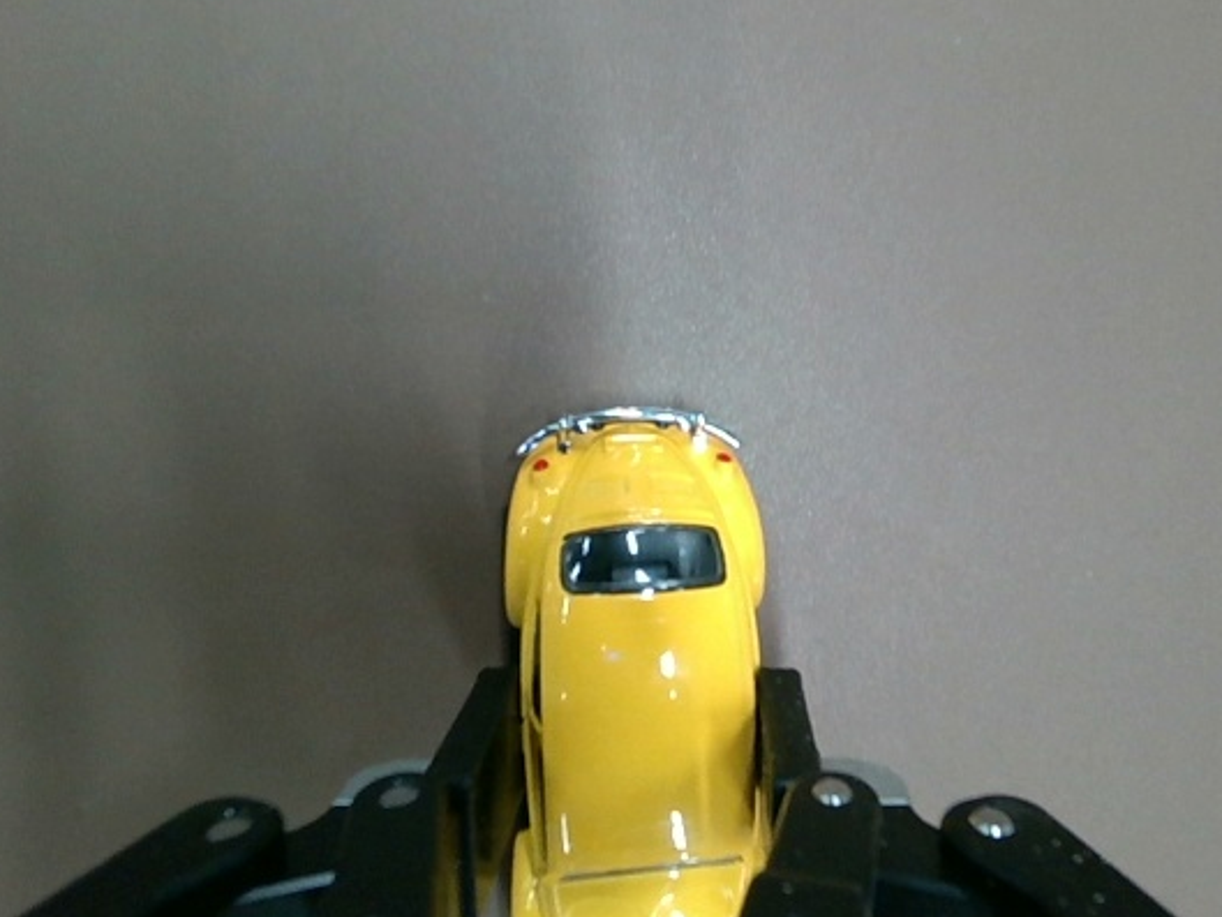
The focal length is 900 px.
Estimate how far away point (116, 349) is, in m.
0.153
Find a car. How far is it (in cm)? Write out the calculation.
Position in the image: (631, 518)
Edge pixels: (520, 668), (758, 662)
Span in pixels = √((758 − 520)² + (668 − 662)²) = 238 px
Real span ≈ 3.6 cm
Distance from the camera = focal length × real span ÷ span in pixels = 900 × 3.6 ÷ 238 = 13.6 cm
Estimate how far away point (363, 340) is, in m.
0.159
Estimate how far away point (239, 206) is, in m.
0.156
